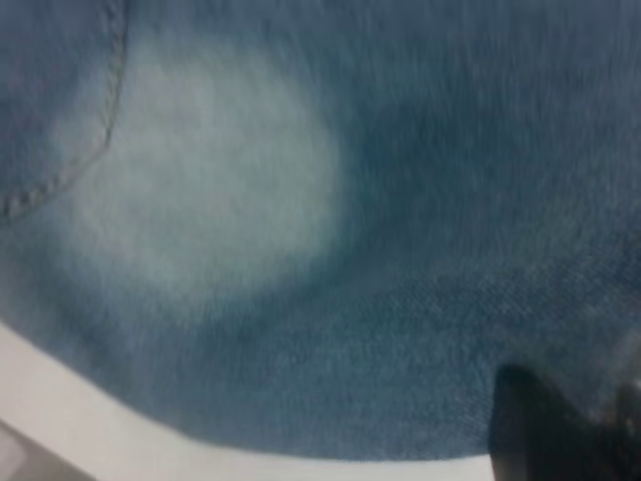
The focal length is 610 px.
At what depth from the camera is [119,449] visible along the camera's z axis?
351 millimetres
